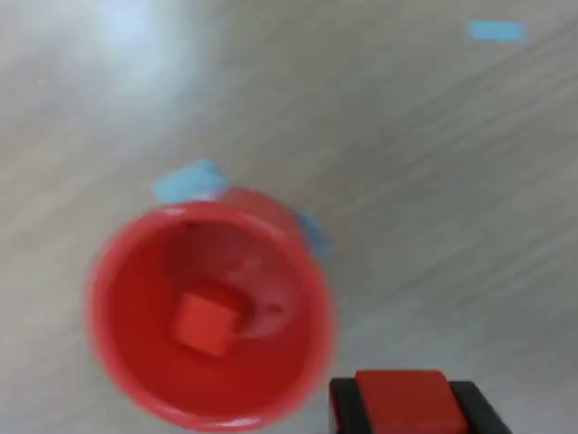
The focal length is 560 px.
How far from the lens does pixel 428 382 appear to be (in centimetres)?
15.1

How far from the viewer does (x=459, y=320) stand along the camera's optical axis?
11.41 inches

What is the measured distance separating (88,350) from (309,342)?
0.471ft

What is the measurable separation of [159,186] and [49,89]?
0.07 meters

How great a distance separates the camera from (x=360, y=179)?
0.28 meters

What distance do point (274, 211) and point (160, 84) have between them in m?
0.08

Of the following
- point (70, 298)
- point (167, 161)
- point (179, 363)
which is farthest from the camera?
point (70, 298)

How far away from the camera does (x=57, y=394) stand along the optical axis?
315 mm

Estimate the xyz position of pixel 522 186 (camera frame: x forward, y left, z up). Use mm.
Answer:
(271, -111, 14)

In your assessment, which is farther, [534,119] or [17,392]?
[17,392]

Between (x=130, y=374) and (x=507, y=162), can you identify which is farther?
(x=507, y=162)

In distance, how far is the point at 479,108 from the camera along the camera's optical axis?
0.26 meters

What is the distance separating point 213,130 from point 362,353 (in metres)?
0.14

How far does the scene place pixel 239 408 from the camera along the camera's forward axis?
9.18 inches

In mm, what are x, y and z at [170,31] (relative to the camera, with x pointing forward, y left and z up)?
(262, 54, 85)

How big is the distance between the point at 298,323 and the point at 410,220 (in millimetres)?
75

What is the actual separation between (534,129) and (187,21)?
167mm

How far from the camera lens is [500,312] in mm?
287

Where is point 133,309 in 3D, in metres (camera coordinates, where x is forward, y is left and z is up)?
(0.247, 0.068, -0.040)

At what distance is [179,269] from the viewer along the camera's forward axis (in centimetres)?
28.5

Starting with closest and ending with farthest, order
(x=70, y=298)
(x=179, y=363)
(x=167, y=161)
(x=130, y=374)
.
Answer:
(x=130, y=374) < (x=179, y=363) < (x=167, y=161) < (x=70, y=298)

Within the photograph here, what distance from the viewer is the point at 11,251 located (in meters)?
0.29

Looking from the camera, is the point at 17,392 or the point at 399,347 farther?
the point at 17,392
